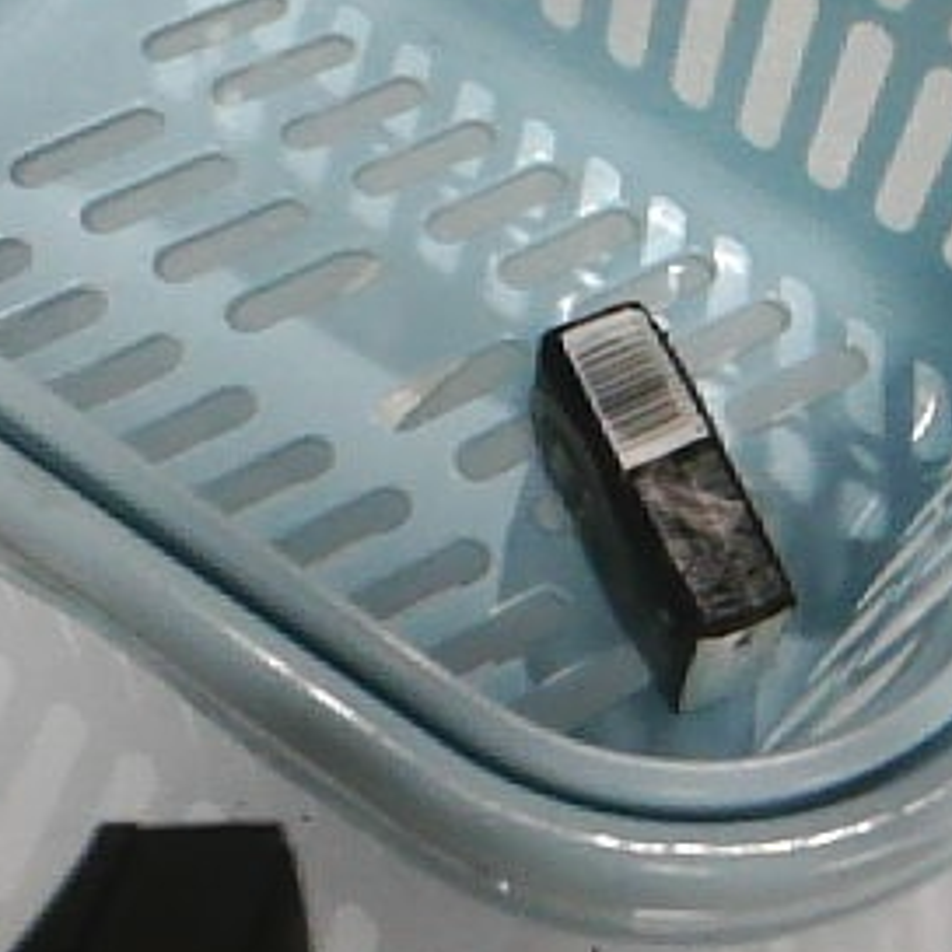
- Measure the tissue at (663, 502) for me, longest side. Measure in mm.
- 76 millimeters
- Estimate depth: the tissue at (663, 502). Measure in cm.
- 33 centimeters
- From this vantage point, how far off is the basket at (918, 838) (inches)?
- 7 inches
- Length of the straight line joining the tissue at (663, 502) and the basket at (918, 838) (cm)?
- 15 centimeters
